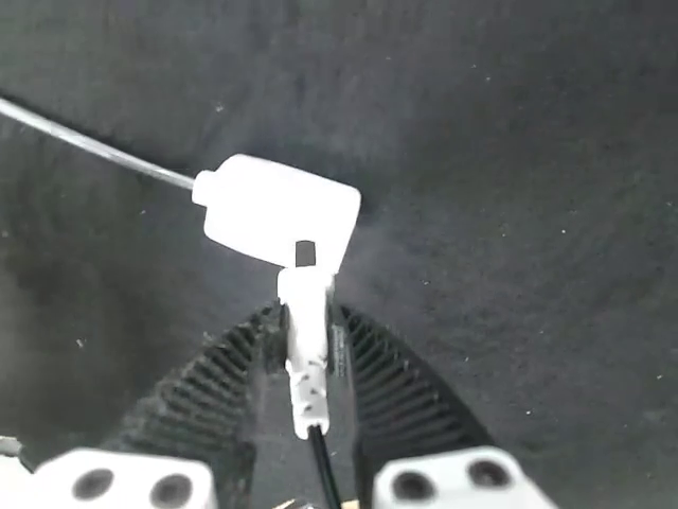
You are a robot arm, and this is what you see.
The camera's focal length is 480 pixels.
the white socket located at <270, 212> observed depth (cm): 15.7
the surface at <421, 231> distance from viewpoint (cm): 18.2
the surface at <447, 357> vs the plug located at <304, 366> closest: plug located at <304, 366>
